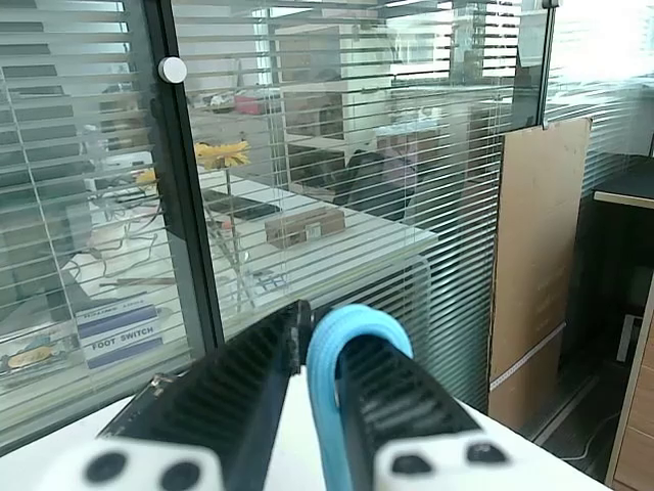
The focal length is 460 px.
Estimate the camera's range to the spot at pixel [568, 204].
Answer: Estimated at 1532 millimetres.
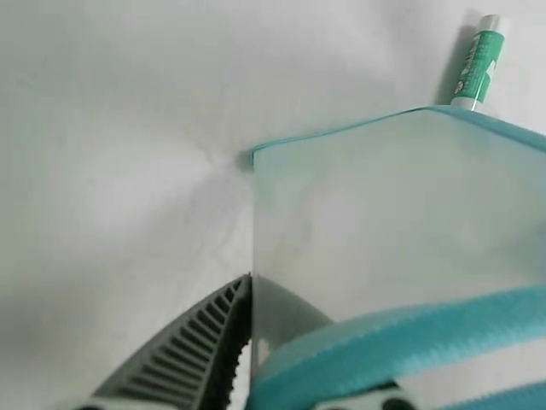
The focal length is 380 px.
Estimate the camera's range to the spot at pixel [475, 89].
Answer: Estimated at 272 millimetres.
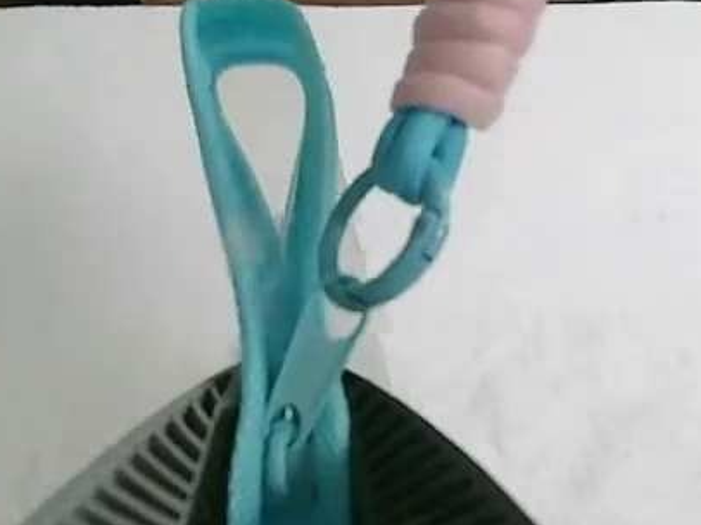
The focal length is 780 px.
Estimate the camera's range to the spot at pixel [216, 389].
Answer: Estimated at 124 millimetres.
